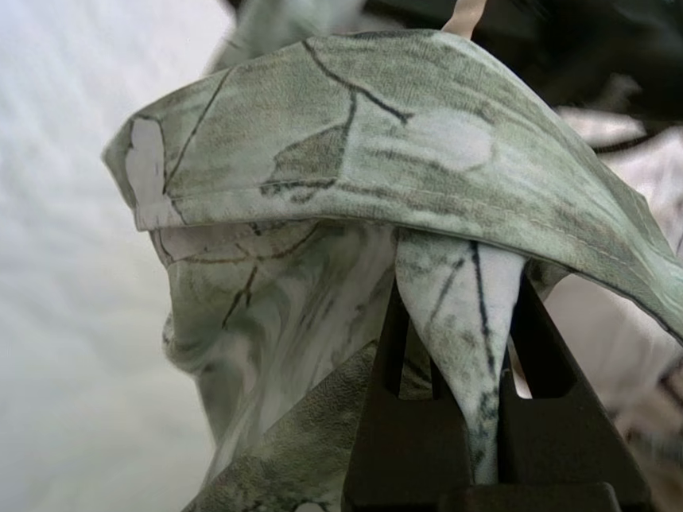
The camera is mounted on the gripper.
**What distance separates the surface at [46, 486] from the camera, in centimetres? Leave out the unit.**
39.3

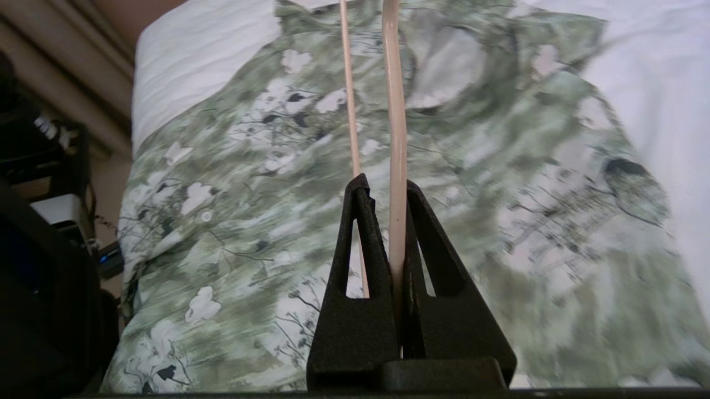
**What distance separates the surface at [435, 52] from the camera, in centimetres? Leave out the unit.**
42.9

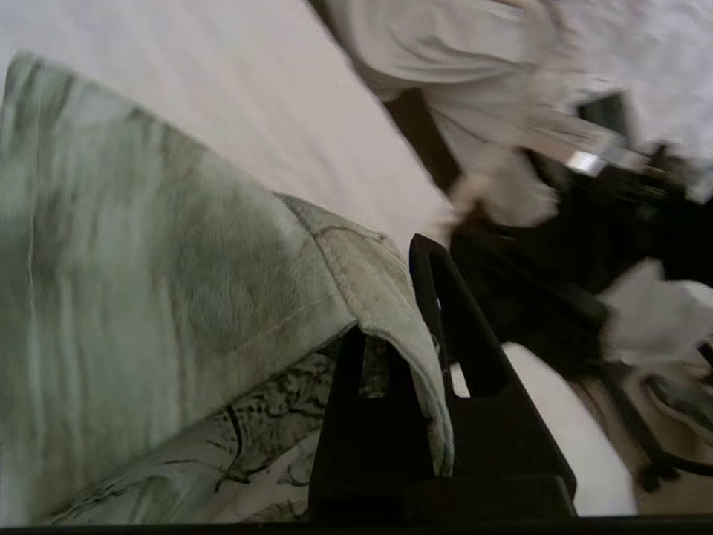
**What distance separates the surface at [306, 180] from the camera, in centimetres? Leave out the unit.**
53.3

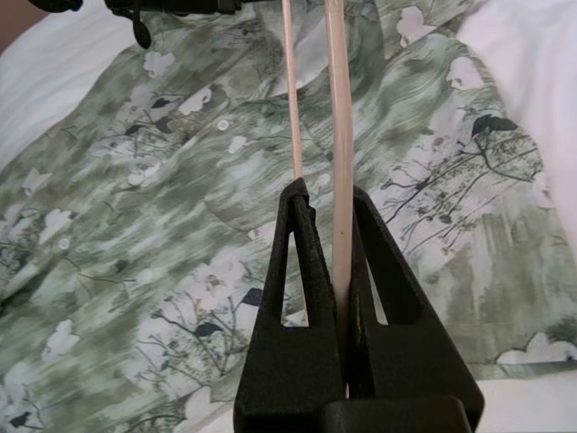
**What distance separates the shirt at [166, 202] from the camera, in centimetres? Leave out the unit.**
41.4

